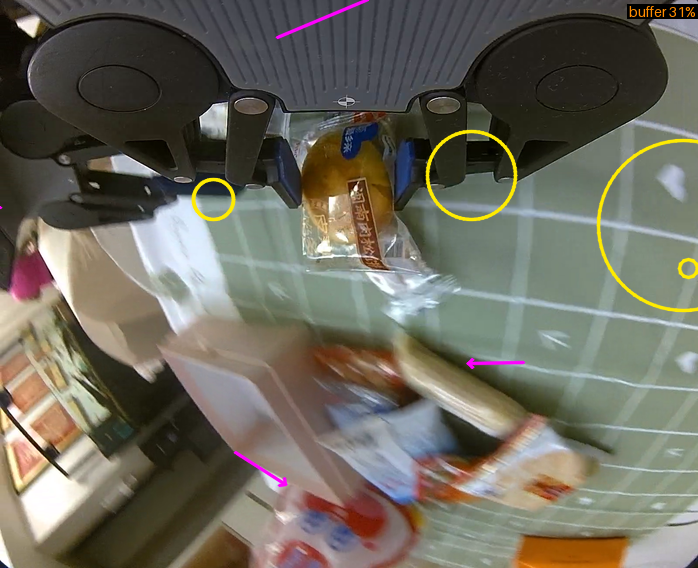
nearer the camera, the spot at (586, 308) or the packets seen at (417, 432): The spot at (586, 308).
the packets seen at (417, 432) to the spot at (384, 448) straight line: 1.1 in.
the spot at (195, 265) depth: 12.4 in.
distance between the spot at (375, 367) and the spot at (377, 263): 4.1 in.
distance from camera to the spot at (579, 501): 7.8 in.
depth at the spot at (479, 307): 6.7 in.
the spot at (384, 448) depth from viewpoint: 8.1 in.
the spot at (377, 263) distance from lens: 5.2 in.
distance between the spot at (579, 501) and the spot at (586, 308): 9.2 in.
